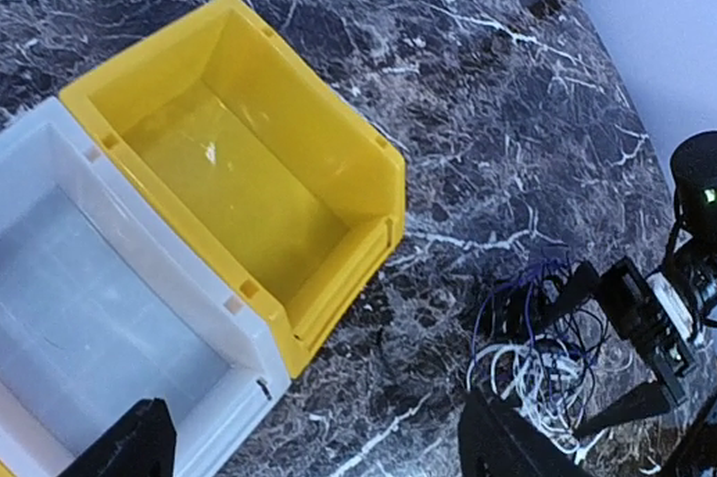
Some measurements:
Q: Panning which way, left or right, would carry the white bin at pixel x=46, y=300 out of view before it ever reaches the centre?
A: right
Q: Which vertical edge of the picture, right or left, is nearest to the white bin at pixel x=46, y=300?
A: left
